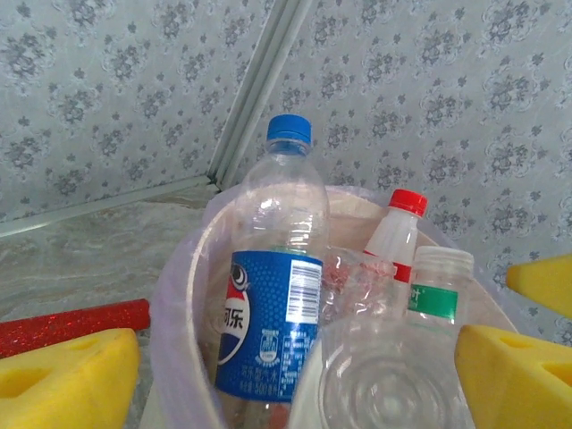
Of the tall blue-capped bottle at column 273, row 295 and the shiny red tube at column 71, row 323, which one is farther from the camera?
shiny red tube
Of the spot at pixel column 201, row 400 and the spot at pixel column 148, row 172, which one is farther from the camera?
spot at pixel column 148, row 172
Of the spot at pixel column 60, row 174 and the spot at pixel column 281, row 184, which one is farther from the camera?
spot at pixel column 60, row 174
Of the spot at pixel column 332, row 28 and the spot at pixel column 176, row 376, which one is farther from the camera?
spot at pixel column 332, row 28
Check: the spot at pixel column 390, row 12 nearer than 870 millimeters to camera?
Yes
